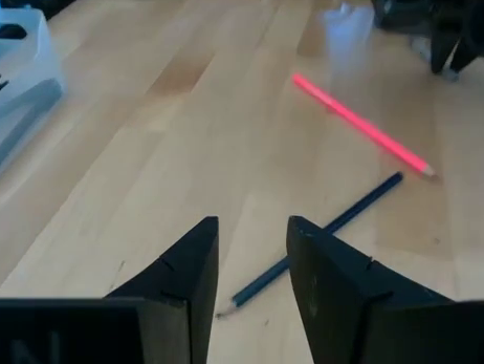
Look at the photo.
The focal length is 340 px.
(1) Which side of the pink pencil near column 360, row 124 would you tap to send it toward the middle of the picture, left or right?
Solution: right
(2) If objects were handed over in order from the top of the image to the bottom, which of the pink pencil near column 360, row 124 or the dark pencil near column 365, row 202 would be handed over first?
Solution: the pink pencil
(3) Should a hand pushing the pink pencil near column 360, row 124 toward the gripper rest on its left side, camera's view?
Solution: no
